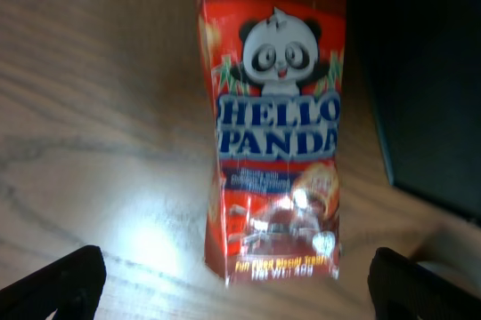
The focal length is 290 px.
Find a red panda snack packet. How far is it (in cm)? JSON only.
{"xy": [273, 41], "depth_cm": 10.9}
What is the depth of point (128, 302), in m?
0.184
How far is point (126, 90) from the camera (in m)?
0.154
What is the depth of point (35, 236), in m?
0.166
